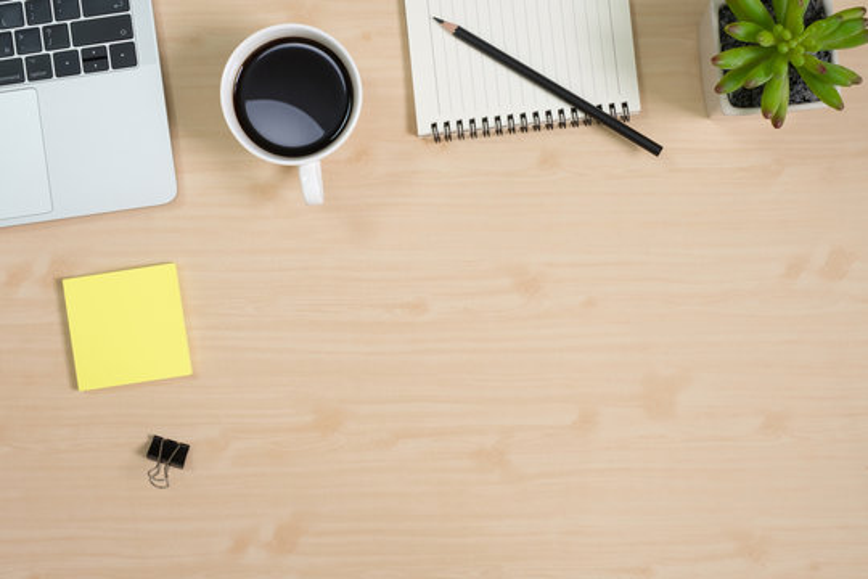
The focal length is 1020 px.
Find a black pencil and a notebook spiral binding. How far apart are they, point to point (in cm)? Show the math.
Black pencil: at (552, 87), depth: about 66.4 cm
Notebook spiral binding: at (521, 123), depth: about 67.1 cm
Difference in the image plane: about 2.9 cm
Depth difference = 67.1 - 66.4 = 0.7 cm
Distance = sqrt(difference in the image plane^2 + depth difference^2) = sqrt(2.9^2 + 0.7^2) = 3.0 cm
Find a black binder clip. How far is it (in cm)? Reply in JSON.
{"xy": [164, 459], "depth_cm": 67.9}
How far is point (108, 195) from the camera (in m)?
0.674
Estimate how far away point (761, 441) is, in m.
0.673
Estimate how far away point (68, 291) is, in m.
0.680
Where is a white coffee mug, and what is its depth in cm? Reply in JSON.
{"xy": [301, 161], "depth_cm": 61.9}
